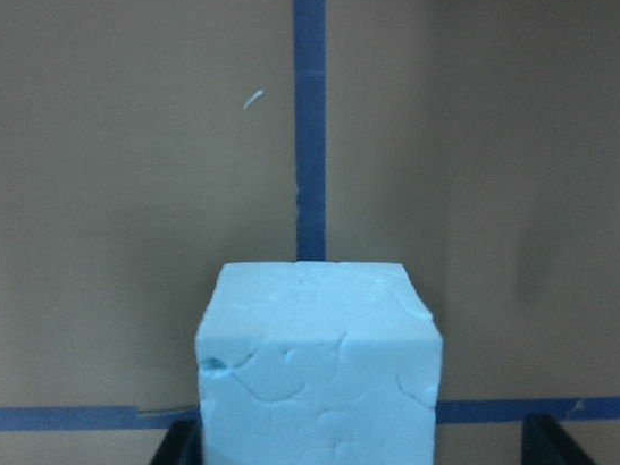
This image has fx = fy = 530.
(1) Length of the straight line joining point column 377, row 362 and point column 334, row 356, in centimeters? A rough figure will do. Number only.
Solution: 1
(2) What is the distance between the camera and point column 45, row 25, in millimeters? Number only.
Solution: 161
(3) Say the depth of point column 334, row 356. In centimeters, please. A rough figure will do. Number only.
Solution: 13
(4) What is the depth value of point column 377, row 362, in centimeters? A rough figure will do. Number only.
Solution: 13
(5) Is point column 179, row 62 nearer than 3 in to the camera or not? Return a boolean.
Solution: False
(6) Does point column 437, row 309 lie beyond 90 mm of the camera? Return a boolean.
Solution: True
